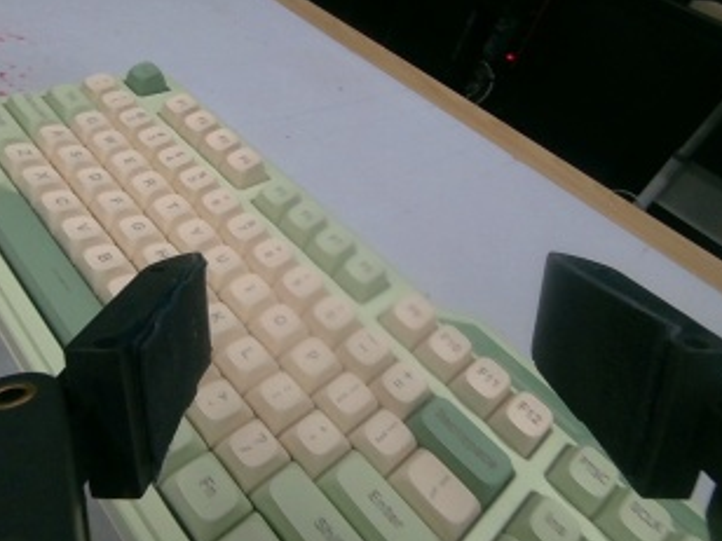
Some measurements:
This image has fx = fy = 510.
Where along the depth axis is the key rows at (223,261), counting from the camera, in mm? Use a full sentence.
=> Judging by eye, the key rows at (223,261) are 206 mm from the camera.
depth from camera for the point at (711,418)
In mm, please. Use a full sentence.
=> The estimated depth of the point at (711,418) from the camera is 72 mm.
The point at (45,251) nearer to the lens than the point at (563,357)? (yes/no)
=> no
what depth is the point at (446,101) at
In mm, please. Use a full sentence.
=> Relative to the camera, the point at (446,101) sits at a depth of 517 mm.
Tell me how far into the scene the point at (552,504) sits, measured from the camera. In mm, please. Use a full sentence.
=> From the lens, the point at (552,504) is about 166 mm away.
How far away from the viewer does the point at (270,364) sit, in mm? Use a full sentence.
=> The distance from the camera to the point at (270,364) is 179 mm.
